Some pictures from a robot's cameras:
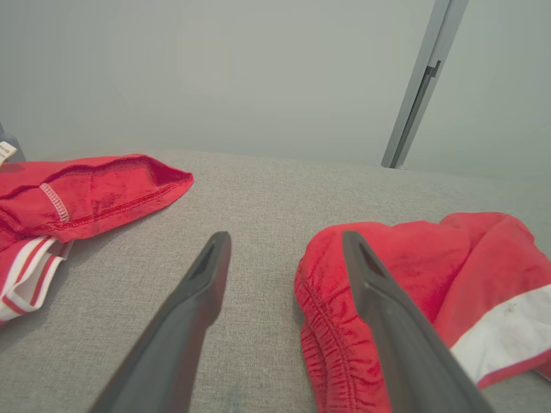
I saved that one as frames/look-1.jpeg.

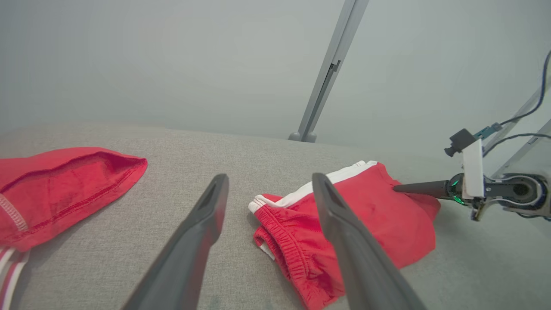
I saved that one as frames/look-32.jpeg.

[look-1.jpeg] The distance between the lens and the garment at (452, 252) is 18.7 cm.
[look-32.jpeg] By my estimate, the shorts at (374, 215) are 26.5 cm from the camera.
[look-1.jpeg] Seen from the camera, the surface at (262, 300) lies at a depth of 21.5 cm.
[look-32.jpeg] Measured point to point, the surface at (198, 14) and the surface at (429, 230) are 62.3 cm apart.
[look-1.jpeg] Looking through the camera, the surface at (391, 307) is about 7.0 cm away.
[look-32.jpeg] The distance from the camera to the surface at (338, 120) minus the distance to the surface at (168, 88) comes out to 20.0 cm.
